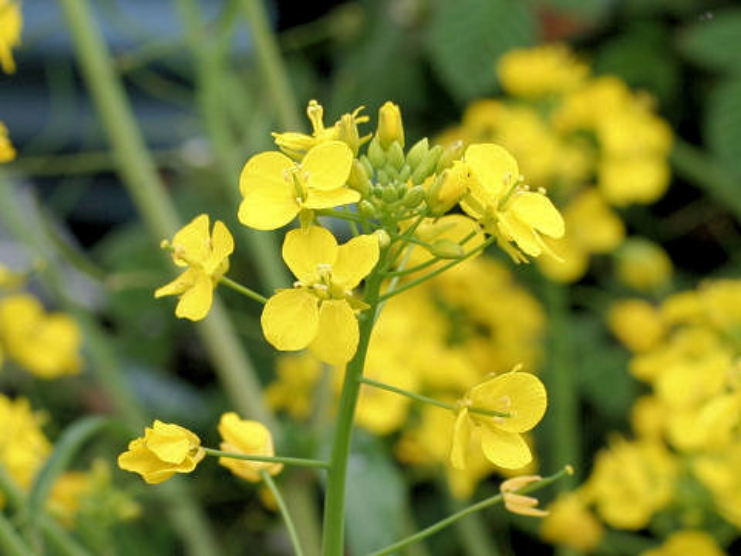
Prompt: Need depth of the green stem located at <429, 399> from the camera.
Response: Around 19.9cm.

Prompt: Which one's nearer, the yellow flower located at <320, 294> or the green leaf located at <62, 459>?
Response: The closer one is the yellow flower.

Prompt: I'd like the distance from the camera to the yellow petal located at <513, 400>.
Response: Close to 19.6cm.

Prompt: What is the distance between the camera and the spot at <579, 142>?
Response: Roughly 35.8cm from the viewpoint.

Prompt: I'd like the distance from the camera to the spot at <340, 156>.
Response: Its depth is about 19.2cm.

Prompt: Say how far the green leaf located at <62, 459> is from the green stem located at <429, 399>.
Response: Around 7.0cm.

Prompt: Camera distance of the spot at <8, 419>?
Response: The depth is 27.4cm.

